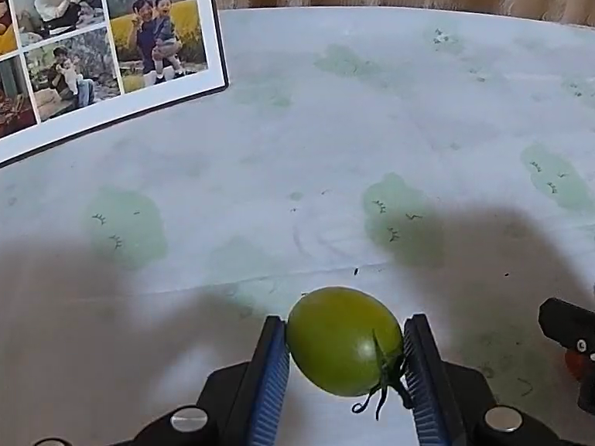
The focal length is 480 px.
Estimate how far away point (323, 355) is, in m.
0.11
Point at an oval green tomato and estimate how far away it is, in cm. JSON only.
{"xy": [340, 331], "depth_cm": 10.9}
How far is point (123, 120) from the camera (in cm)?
31.6
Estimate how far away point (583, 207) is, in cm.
28.5
